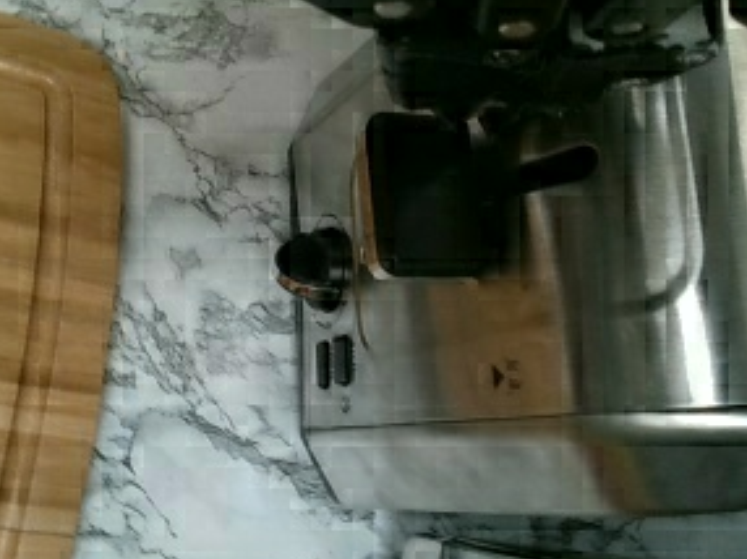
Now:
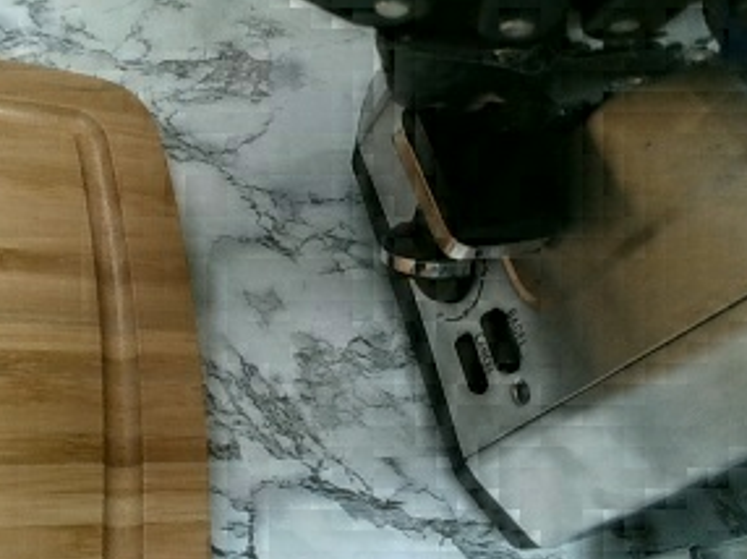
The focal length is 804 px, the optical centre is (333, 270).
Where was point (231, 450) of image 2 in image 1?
[128, 379]
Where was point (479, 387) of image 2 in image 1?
[323, 385]
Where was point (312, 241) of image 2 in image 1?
[240, 210]
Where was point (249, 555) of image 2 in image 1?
[125, 463]
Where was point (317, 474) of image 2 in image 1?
[195, 409]
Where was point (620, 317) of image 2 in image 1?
[409, 388]
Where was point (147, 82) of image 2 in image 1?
[125, 32]
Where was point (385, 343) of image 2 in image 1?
[280, 311]
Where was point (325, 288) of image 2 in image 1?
[240, 255]
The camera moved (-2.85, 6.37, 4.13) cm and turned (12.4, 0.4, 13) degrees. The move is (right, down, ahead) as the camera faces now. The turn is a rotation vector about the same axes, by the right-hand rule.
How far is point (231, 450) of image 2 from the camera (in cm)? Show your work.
In image 1: (128, 379)
Lens distortion: small
Without the rotation = (128, 379) rotated by (-12.4, -0.4, -13) degrees = (161, 612)
Shift in y = 612 - 450 = 162 px
Pixels from centre = 612 - 270 = 342 px
Depth = (focal length * move down - pixels from centre * move ahead) / shift = (804 * 6.37 - 342 * 4.13) / 162 = (5121.48 - 1412.46) / 162 = 3709.02 / 162 = 22.9 cm
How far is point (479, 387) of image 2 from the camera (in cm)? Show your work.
In image 1: (323, 385)
Lens distortion: small
Without the rotation = (323, 385) rotated by (-12.4, -0.4, -13) degrees = (365, 570)
Shift in y = 570 - 387 = 183 px
Pixels from centre = 570 - 270 = 300 px
Depth = (focal length * move down - pixels from centre * move ahead) / shift = (804 * 6.37 - 300 * 4.13) / 183 = (5121.48 - 1239) / 183 = 3882.48 / 183 = 21.2 cm
